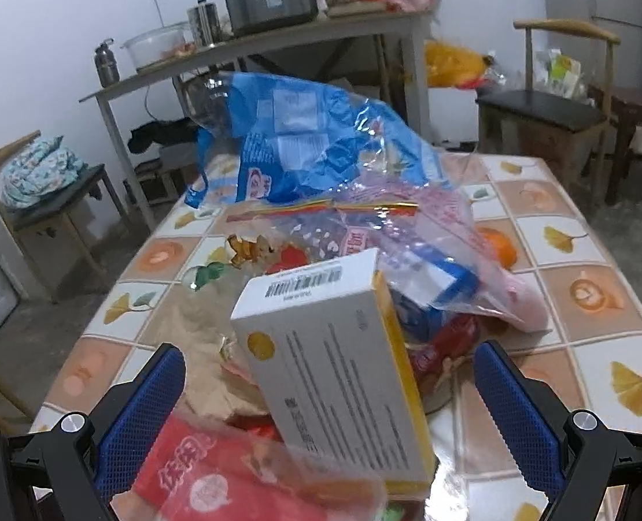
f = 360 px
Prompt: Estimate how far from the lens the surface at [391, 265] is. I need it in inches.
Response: 8.1 in

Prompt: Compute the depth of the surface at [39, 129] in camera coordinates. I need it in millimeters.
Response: 1218 mm

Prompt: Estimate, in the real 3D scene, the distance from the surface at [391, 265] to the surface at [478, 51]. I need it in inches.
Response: 88.2 in

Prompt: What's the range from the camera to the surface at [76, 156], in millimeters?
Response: 1310 mm

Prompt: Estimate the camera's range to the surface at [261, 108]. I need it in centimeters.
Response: 23.7 cm

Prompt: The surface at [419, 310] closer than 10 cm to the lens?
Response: Nope

